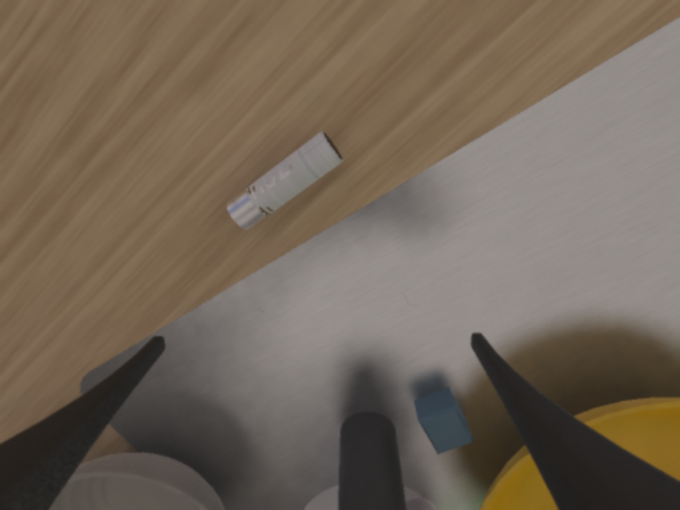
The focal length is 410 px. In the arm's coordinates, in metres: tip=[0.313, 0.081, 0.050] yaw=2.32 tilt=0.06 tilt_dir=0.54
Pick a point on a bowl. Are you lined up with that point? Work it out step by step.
Bowl: pixel (628, 430)
Where the gripper would land: (325, 276)
Error right in the picture ≈ 0.157 m
Error up in the picture ≈ -0.089 m
Picture right, in the arm's axes = (cos(yaw), sin(yaw)) = (cos(2.32), sin(2.32)) = (-0.681, 0.732)
Picture up, in the arm's axes = (-sin(yaw), cos(yaw)) = (-0.732, -0.681)
Move = error right × picture right + error up × picture up = 0.157 × (-0.681, 0.732) + (-0.089) × (-0.732, -0.681) = (-0.042, 0.176) m
Target = tip + move = (0.313, 0.081) + (-0.042, 0.176) = (0.271, 0.257) m
Distance to move = √((-0.042)² + 0.176²) = 0.181 m
Lined up (within 0.02 m)? 0.181 ≥ 0.02, so no
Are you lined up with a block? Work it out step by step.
Block: pixel (442, 420)
Where the gripper would land: (325, 276)
Error right in the picture ≈ 0.056 m
Error up in the picture ≈ -0.070 m
Picture right, in the arm's axes = (cos(yaw), sin(yaw)) = (cos(2.32), sin(2.32)) = (-0.681, 0.732)
Picture up, in the arm's axes = (-sin(yaw), cos(yaw)) = (-0.732, -0.681)
Move = error right × picture right + error up × picture up = 0.056 × (-0.681, 0.732) + (-0.070) × (-0.732, -0.681) = (0.013, 0.089) m
Target = tip + move = (0.313, 0.081) + (0.013, 0.089) = (0.326, 0.170) m
Distance to move = √(0.013² + 0.089²) = 0.090 m
Lined up (within 0.02 m)? 0.090 ≥ 0.02, so no
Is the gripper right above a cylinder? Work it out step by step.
Cylinder: pixel (369, 464)
Where the gripper would land: (325, 276)
Error right in the picture ≈ 0.020 m
Error up in the picture ≈ -0.080 m
Picture right, in the arm's axes = (cos(yaw), sin(yaw)) = (cos(2.32), sin(2.32)) = (-0.681, 0.732)
Picture up, in the arm's axes = (-sin(yaw), cos(yaw)) = (-0.732, -0.681)
Move = error right × picture right + error up × picture up = 0.020 × (-0.681, 0.732) + (-0.080) × (-0.732, -0.681) = (0.045, 0.069) m
Target = tip + move = (0.313, 0.081) + (0.045, 0.069) = (0.358, 0.150) m
Distance to move = √(0.045² + 0.069²) = 0.082 m
Lined up (within 0.02 m)? 0.082 ≥ 0.02, so no
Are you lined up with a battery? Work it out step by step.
Battery: pixel (284, 181)
Where the gripper would land: (325, 276)
Error right in the picture ≈ -0.014 m
Error up in the picture ≈ 0.048 m
Picture right, in the arm's axes = (cos(yaw), sin(yaw)) = (cos(2.32), sin(2.32)) = (-0.681, 0.732)
Picture up, in the arm's axes = (-sin(yaw), cos(yaw)) = (-0.732, -0.681)
Move = error right × picture right + error up × picture up = -0.014 × (-0.681, 0.732) + 0.048 × (-0.732, -0.681) = (-0.026, -0.043) m
Target = tip + move = (0.313, 0.081) + (-0.026, -0.043) = (0.287, 0.038) m
Distance to move = √((-0.026)² + (-0.043)²) = 0.050 m
Lined up (within 0.02 m)? 0.050 ≥ 0.02, so no
